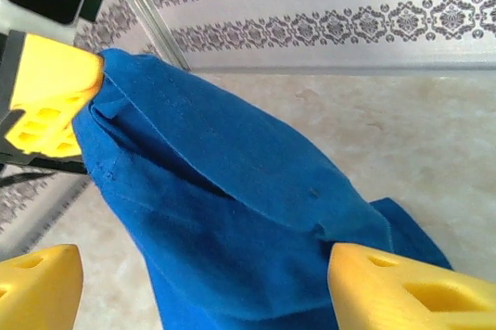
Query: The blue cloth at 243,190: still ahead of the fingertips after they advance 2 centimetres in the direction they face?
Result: yes
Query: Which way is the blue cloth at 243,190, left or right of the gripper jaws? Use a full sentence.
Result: From the hand's current position, the blue cloth at 243,190 is to the right.
